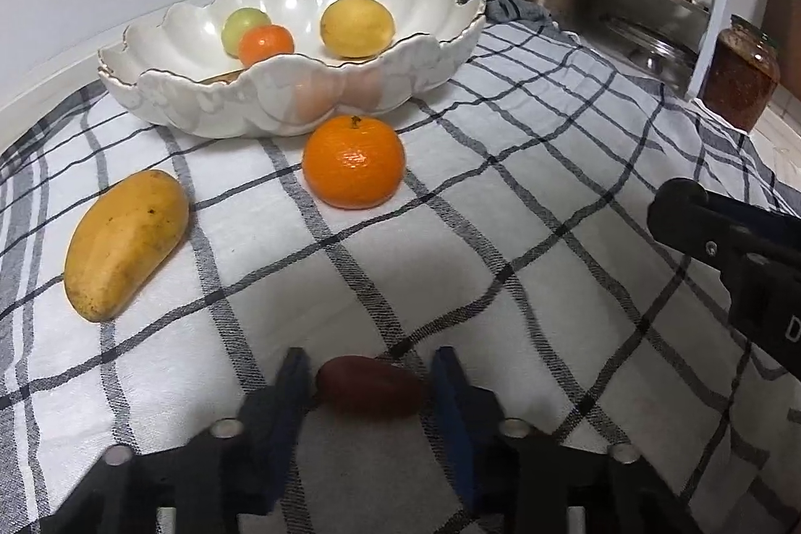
Which side of the mango is the yellow fruit seen at (x=356, y=26) not on, right or left? Return JSON.
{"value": "left"}

Does nudging the mango on its left side, as the camera sees it, move it closer or farther, relative to the small dark red fruit seen at (x=368, y=385)? Return JSON.
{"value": "closer"}

In a depth image where larger numbers mean farther from the camera, which would have the larger value, the green fruit seen at (x=243, y=28) or the orange seen at (x=353, y=161)? Return JSON.
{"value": "the green fruit"}

Is less or more of the green fruit seen at (x=243, y=28) found on the photo's left half than on its right half? Return JSON.
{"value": "more"}

